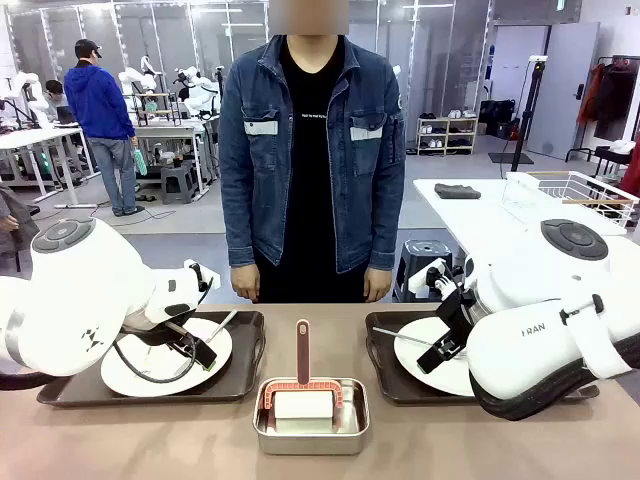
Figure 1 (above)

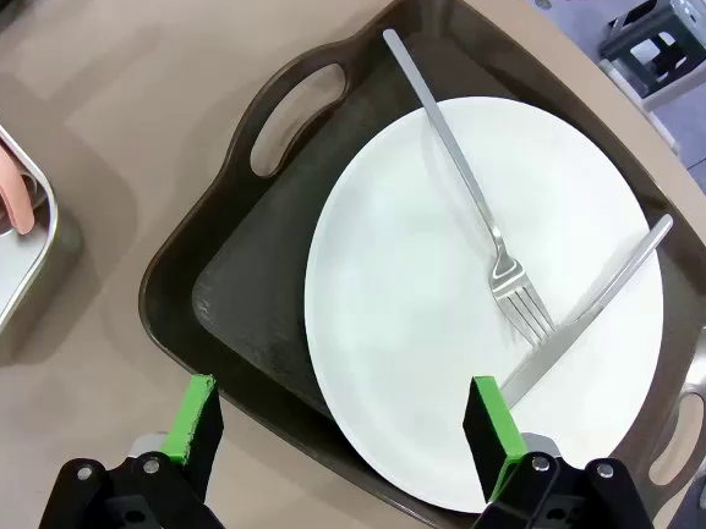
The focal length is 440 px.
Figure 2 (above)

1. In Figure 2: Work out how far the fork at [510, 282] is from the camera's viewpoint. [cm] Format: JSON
{"estimate_cm": 27.7}
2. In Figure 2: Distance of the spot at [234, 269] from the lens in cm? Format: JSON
{"estimate_cm": 24.5}
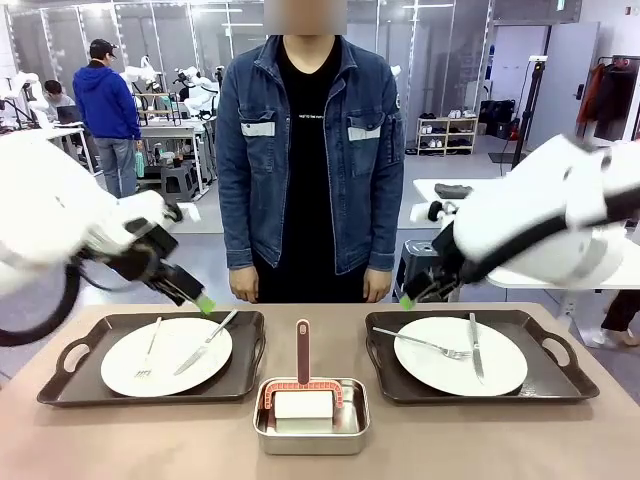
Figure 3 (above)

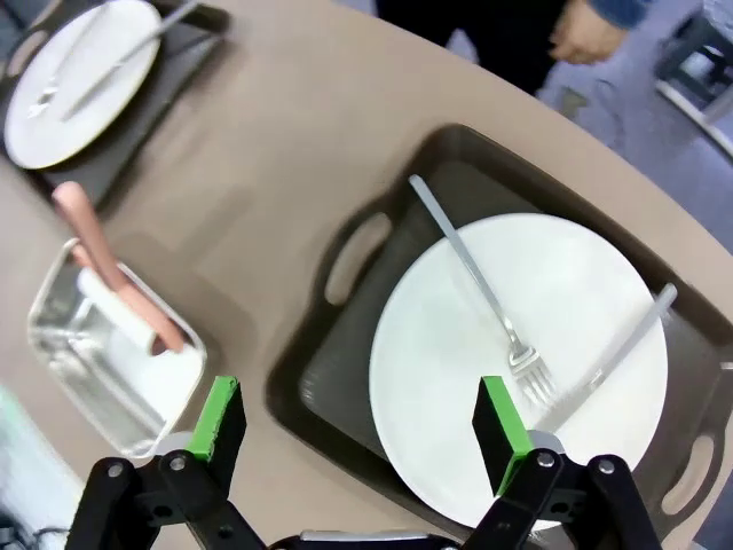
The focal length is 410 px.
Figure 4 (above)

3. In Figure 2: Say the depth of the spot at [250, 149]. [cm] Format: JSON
{"estimate_cm": 24.9}
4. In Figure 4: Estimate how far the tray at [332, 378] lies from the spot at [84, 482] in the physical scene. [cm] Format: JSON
{"estimate_cm": 30.2}
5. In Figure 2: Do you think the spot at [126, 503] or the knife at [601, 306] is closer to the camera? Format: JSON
{"estimate": "spot at [126, 503]"}
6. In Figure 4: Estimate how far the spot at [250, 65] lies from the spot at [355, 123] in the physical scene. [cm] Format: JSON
{"estimate_cm": 14.1}
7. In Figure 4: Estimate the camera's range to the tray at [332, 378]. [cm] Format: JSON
{"estimate_cm": 33.8}
